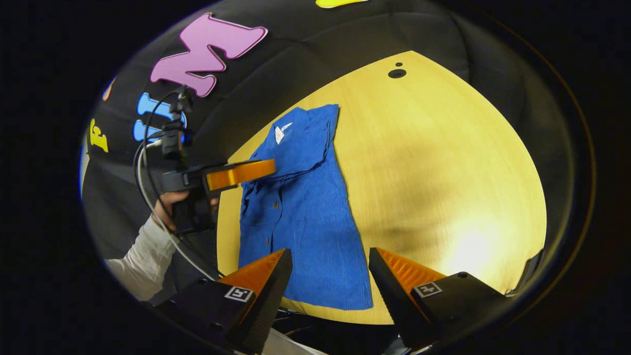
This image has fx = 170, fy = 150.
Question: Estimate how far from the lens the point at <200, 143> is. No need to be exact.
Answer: 67 cm

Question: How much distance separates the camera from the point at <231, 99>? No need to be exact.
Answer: 48 cm

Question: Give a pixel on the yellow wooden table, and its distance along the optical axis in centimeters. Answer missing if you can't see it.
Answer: <441, 163>, 21 cm

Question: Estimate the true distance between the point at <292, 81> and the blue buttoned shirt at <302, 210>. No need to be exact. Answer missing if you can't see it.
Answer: 46 cm

